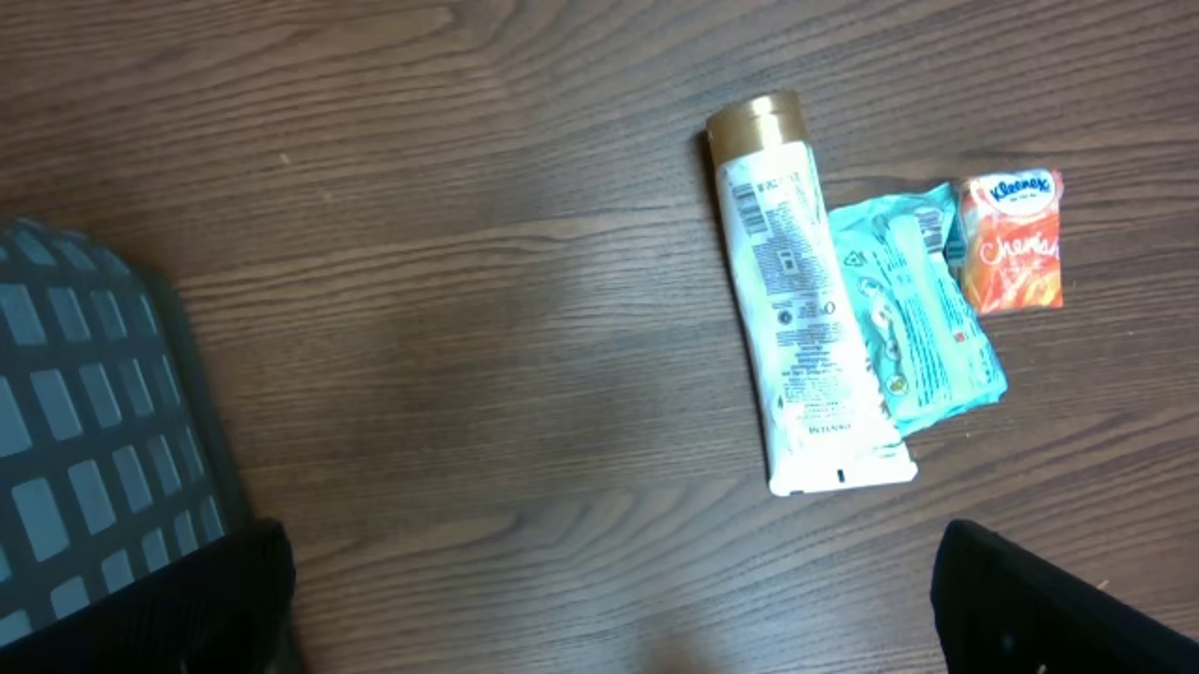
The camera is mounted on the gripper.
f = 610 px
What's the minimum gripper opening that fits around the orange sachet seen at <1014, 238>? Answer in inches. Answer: 1.8
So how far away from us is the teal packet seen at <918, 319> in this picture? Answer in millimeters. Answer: 318
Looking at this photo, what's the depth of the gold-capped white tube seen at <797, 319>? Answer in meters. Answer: 0.310
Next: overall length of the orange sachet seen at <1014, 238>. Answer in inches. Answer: 2.7
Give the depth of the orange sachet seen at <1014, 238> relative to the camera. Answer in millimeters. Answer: 310
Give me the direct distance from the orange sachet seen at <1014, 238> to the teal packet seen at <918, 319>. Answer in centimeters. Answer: 6.2
